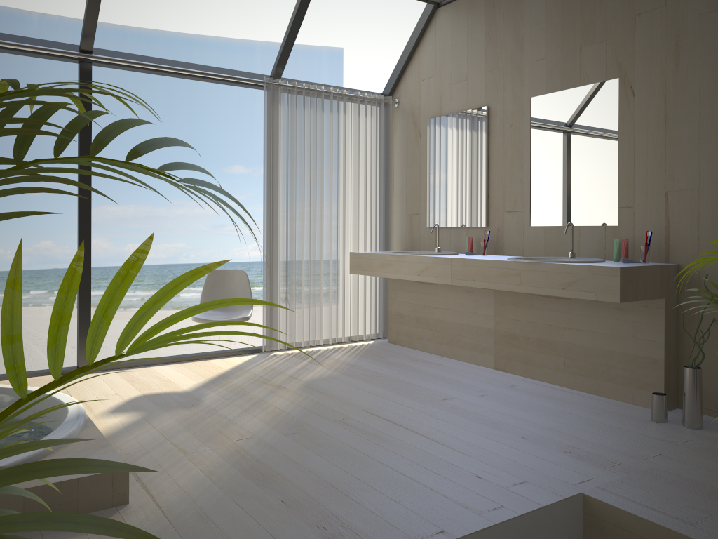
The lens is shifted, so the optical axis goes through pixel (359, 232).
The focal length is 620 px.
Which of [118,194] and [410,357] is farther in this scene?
[118,194]

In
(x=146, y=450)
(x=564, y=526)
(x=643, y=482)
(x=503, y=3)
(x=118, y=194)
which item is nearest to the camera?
(x=564, y=526)

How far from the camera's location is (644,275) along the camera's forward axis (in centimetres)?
315

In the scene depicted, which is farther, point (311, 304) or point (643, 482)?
point (311, 304)

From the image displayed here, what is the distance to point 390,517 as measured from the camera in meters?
2.05

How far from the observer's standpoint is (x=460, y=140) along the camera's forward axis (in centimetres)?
470

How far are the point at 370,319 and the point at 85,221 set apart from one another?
2356mm

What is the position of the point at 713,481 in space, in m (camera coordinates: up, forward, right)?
(-0.95, 2.35, 1.34)

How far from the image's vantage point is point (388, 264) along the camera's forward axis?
460 centimetres

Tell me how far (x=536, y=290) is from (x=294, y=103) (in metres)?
2.41

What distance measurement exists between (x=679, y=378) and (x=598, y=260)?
75cm

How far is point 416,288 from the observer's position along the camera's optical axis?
495 centimetres

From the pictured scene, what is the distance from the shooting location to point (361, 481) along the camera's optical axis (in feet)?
7.69

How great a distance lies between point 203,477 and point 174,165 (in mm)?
1910

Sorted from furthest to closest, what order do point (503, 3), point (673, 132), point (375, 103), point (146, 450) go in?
point (375, 103) → point (503, 3) → point (673, 132) → point (146, 450)

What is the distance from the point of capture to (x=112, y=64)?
4170 mm

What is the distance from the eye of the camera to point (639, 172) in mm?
3515

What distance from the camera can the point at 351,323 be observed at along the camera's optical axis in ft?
17.0

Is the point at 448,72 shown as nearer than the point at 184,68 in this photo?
No

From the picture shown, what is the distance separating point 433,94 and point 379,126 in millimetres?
566

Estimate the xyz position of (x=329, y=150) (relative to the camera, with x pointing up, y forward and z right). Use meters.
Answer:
(0.66, 5.00, -0.24)

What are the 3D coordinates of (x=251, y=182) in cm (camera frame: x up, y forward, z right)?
(119, 1496, -259)

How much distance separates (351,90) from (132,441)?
3.29 meters
